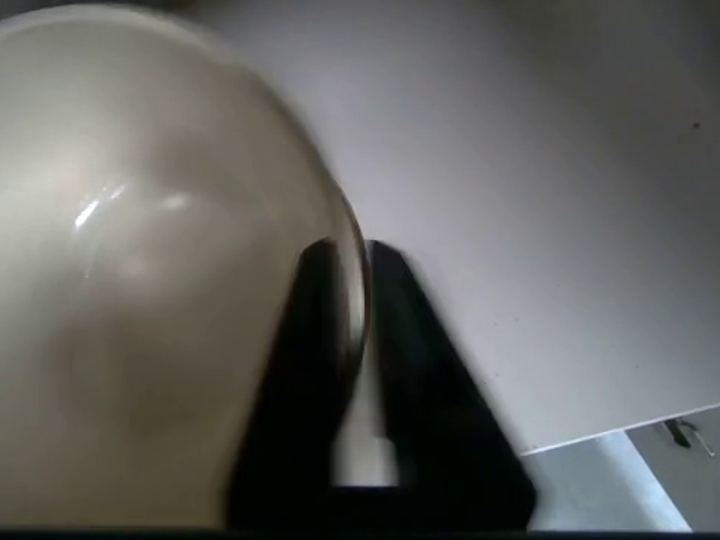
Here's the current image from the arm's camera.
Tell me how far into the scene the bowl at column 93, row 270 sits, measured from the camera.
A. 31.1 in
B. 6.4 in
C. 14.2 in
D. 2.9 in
B
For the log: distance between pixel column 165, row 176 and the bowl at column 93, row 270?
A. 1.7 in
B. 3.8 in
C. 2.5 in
A
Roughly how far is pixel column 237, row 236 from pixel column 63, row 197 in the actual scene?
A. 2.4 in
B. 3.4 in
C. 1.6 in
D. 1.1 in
A
